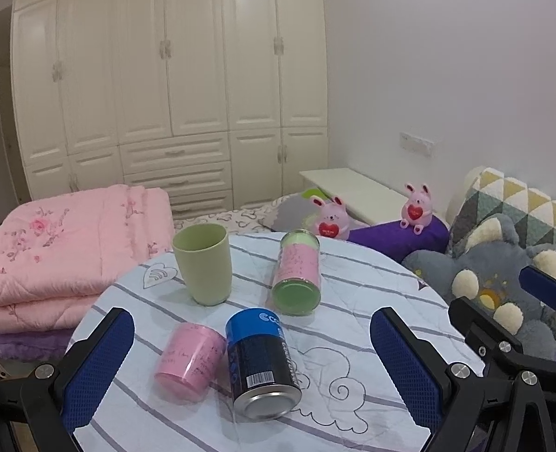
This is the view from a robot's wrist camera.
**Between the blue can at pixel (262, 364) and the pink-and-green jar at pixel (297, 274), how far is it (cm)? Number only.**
14.4

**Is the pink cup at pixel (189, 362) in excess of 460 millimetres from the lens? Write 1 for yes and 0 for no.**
0

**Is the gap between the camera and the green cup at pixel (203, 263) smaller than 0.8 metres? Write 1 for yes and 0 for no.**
1

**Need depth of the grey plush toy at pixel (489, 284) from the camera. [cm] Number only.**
62.8

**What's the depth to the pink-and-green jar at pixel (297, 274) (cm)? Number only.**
36.1

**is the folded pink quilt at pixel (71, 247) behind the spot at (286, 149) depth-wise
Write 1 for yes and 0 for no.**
0

